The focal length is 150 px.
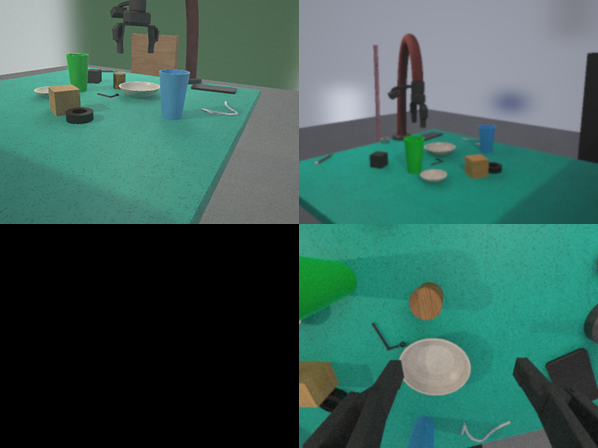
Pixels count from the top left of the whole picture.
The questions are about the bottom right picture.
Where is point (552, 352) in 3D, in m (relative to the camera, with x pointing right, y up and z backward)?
(0.193, -0.030, -0.273)

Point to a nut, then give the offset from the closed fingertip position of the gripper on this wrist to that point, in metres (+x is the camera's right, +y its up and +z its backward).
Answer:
(401, 345), offset (-0.095, 0.013, -0.126)

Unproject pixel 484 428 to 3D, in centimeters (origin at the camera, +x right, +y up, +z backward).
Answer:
(9.3, -23.9, -38.1)

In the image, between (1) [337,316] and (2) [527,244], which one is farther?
(1) [337,316]

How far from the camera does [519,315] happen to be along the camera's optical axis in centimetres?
24.1

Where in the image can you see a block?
[315, 382]

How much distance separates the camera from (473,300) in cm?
23.1

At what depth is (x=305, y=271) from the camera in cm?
13.7

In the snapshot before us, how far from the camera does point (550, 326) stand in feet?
0.818

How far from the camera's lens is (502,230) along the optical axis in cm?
18.9

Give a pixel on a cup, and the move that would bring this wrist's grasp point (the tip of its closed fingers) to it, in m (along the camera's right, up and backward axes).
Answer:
(322, 284), offset (-0.140, 0.083, -0.012)

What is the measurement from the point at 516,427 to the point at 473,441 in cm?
12.3

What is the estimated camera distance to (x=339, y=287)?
0.589 ft

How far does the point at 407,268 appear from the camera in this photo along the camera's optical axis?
21.0 centimetres

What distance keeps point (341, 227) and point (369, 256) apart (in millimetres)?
43

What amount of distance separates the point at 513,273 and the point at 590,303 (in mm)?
136

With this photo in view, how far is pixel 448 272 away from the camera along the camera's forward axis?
21.2 centimetres

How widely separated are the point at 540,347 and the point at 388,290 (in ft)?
0.907

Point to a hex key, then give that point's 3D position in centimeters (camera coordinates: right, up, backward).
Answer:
[382, 338], at (-11.5, -0.5, -25.9)

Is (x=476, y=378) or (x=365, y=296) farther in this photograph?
(x=476, y=378)

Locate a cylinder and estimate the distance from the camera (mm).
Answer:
[427,301], 181 mm

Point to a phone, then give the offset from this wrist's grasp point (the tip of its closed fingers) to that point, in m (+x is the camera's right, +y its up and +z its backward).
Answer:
[574, 372], offset (0.233, -0.042, -0.144)

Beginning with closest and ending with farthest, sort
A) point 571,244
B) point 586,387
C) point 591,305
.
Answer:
point 571,244 < point 591,305 < point 586,387
